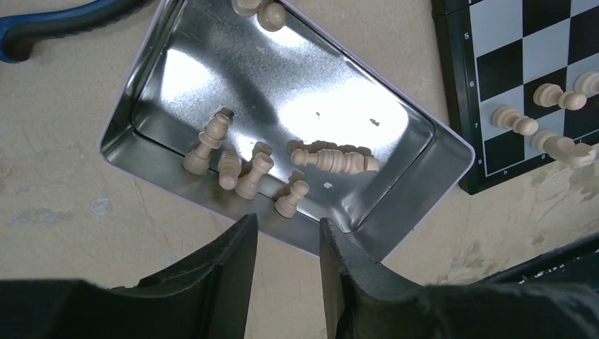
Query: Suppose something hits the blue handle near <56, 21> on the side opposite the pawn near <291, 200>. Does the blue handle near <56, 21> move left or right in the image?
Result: right
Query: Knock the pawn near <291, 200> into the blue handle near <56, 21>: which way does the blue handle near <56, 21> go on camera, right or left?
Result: left
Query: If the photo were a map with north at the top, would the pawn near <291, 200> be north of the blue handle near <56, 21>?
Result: no
